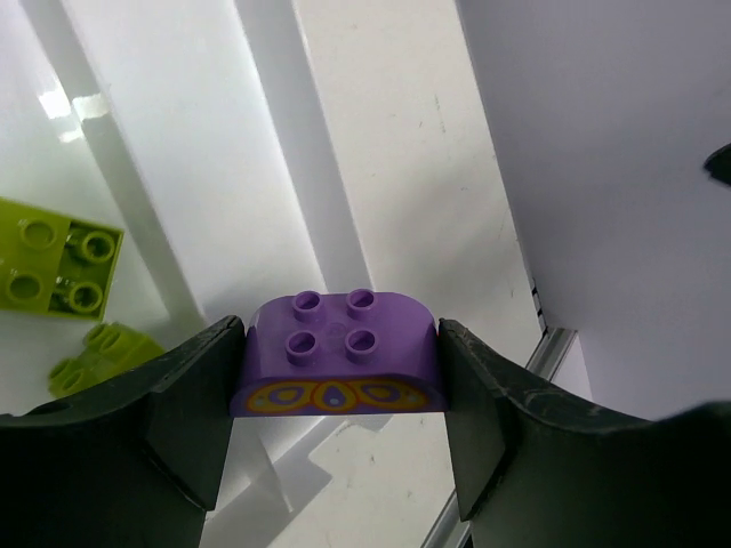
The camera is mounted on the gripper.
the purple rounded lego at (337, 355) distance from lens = 120 mm.
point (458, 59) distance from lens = 309 mm.
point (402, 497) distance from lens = 311 mm.
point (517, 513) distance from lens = 74 mm.
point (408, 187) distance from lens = 283 mm.
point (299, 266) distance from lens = 226 mm.
